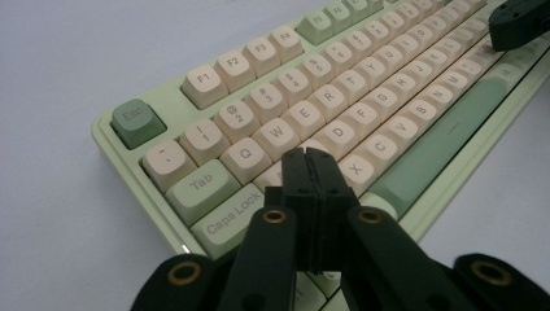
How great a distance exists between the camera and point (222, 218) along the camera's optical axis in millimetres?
111

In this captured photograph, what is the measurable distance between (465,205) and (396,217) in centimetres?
6.3

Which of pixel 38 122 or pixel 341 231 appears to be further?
pixel 38 122

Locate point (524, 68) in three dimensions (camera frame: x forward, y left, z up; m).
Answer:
(0.180, -0.160, 0.057)

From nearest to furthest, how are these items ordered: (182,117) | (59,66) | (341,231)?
(341,231)
(182,117)
(59,66)

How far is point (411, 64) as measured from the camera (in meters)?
0.172

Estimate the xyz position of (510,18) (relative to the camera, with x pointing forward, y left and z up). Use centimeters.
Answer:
(16.1, -13.5, 7.9)

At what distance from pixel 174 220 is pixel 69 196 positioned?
72mm

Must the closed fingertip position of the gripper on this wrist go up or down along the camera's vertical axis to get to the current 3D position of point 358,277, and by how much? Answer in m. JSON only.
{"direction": "down", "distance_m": 0.021}

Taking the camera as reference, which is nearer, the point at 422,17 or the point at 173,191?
the point at 173,191

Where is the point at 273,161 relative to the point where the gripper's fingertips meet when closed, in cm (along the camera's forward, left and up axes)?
(1.9, 1.1, 0.5)

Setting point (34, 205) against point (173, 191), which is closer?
point (173, 191)

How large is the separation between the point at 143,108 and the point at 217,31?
126mm

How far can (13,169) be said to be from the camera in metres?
0.150

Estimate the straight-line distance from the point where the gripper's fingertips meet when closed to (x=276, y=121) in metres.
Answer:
0.036

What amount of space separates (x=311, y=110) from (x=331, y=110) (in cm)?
1.1

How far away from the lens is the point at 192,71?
142 mm

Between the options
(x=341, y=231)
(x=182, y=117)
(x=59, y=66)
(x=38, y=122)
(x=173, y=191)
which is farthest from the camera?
(x=59, y=66)

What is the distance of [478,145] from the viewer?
14.8 centimetres

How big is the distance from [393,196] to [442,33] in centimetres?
14.3

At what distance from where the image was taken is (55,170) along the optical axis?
0.151m

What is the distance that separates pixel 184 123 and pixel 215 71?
34 millimetres

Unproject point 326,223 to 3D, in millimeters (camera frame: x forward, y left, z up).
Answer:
(75, -13, -18)

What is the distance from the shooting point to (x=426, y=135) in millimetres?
146

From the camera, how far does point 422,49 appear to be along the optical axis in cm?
18.5

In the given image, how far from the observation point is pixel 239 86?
152mm

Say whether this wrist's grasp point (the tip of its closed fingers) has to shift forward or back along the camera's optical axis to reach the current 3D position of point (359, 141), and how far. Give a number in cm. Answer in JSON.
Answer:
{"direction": "forward", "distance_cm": 2.9}
